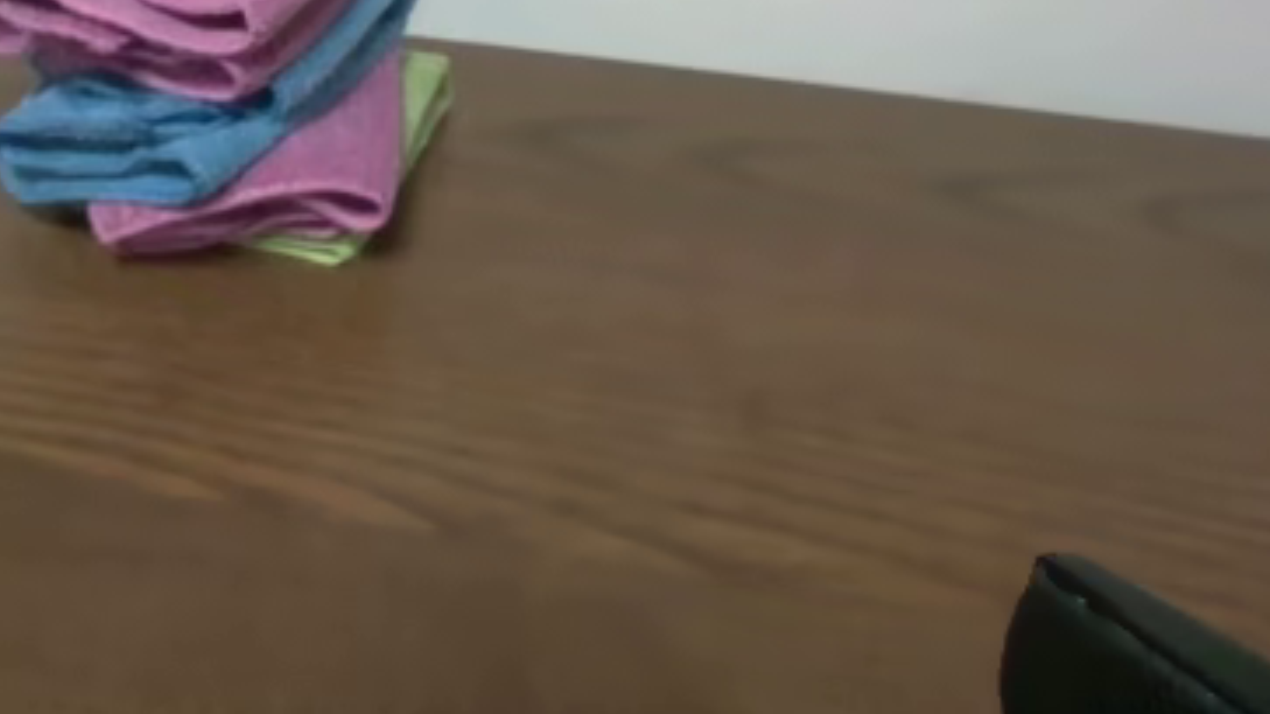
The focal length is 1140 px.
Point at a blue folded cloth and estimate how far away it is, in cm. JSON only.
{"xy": [173, 134], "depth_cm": 39.6}
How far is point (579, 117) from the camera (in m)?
0.556
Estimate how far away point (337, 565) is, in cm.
31.1
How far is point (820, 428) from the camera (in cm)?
37.1
